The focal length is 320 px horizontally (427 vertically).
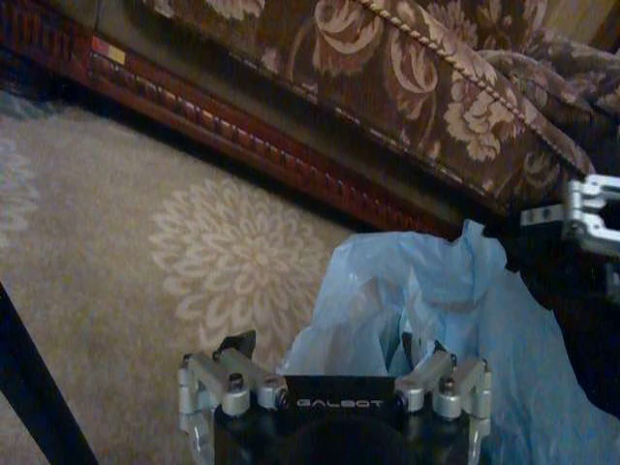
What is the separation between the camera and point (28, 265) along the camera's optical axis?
438 millimetres

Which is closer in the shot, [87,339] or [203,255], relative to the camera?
[87,339]

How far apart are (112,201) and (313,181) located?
436 millimetres

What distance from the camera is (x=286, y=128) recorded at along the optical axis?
0.742 meters

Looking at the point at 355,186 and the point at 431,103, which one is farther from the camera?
the point at 355,186

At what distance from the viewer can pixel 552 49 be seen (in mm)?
1312

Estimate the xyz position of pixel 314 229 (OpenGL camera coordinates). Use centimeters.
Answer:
(-0.1, 1.6, -87.2)

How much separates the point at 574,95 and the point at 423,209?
568 mm

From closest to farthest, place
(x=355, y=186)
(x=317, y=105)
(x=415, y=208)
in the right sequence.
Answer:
1. (x=317, y=105)
2. (x=355, y=186)
3. (x=415, y=208)

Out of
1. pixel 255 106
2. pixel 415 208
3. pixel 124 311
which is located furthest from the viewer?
pixel 415 208

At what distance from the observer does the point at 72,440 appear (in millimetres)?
225

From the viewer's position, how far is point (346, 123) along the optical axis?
26.45 inches

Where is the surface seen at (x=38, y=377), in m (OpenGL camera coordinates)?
(-0.175, -0.067, -0.197)

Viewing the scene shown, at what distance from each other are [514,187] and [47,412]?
0.946 m

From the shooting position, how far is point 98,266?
19.30 inches

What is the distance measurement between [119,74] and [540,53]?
61.61 inches

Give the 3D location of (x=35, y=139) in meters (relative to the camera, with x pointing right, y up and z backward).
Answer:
(-0.524, 0.136, -0.586)

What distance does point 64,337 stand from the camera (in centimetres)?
40.4

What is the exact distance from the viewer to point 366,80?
24.97 inches

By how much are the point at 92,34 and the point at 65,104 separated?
17.5 cm

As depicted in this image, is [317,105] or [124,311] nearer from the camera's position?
[124,311]

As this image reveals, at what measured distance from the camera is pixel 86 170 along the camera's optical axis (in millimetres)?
603

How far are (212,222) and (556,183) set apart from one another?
90.5cm
